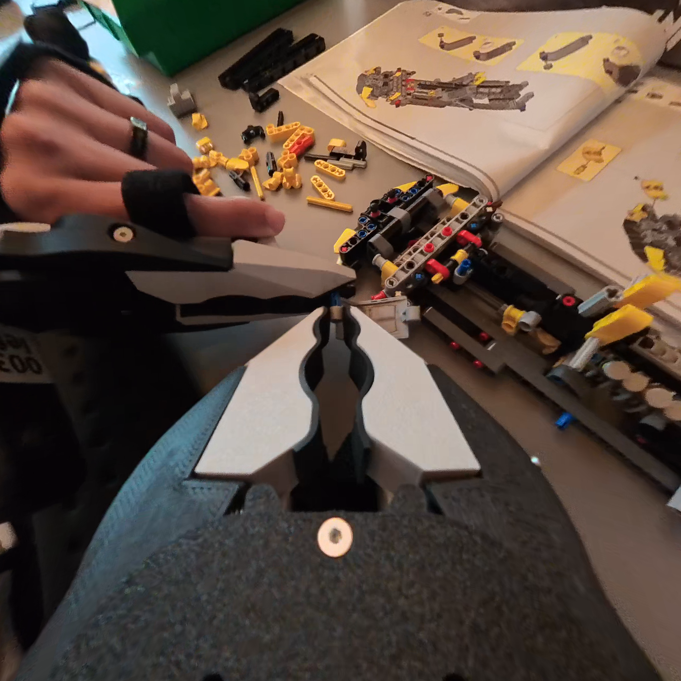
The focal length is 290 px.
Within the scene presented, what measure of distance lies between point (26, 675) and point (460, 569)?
6.3cm

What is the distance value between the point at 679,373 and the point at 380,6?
470 mm

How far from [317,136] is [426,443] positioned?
0.957 feet

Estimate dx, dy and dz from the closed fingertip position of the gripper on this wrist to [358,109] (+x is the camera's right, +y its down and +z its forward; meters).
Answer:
(0.018, -0.201, 0.115)

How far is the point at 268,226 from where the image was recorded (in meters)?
0.139

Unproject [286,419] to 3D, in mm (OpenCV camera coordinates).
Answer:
(-14, 21, 76)

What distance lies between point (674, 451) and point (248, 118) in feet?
1.301

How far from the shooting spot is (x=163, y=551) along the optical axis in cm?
4.8

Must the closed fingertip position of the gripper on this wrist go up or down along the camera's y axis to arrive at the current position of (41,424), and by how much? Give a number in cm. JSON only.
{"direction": "down", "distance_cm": 5.1}

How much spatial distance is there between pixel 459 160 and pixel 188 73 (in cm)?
34.4

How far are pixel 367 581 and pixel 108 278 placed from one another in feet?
0.434

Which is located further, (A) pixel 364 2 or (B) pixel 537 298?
(A) pixel 364 2

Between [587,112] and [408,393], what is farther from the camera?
[587,112]

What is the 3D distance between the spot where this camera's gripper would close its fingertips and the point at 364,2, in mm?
437

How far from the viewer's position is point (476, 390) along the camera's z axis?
0.162 meters

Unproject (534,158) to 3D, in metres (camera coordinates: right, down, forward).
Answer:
(0.135, -0.127, 0.200)

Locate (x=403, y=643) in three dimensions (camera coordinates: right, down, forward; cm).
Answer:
(0.9, 4.1, 3.9)

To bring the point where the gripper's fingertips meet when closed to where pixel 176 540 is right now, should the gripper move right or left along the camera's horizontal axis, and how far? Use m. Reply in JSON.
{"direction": "left", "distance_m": 0.027}

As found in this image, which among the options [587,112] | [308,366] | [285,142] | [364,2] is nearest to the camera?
[308,366]

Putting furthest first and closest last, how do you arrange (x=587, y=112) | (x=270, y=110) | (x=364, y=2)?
(x=364, y=2) → (x=270, y=110) → (x=587, y=112)

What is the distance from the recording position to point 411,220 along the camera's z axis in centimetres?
18.5

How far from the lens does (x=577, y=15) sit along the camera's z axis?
240 mm

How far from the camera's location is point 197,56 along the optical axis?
335mm

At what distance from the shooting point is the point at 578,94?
207mm

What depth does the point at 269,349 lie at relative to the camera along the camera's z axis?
103 mm

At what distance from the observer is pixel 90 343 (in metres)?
0.182

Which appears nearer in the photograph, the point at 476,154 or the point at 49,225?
the point at 49,225
